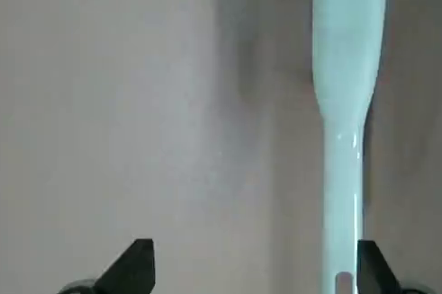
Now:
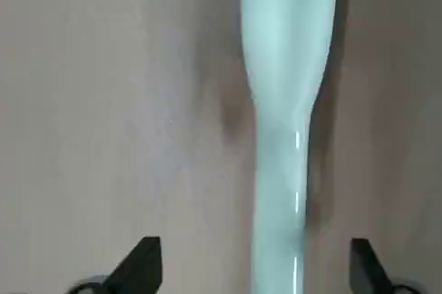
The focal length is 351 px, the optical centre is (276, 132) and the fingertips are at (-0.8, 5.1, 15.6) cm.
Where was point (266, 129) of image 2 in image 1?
[332, 134]
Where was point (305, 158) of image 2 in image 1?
[361, 154]
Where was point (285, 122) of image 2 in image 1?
[346, 127]
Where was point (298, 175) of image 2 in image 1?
[356, 168]
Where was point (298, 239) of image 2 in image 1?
[357, 218]
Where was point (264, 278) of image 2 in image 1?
[334, 245]
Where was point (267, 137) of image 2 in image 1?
[333, 139]
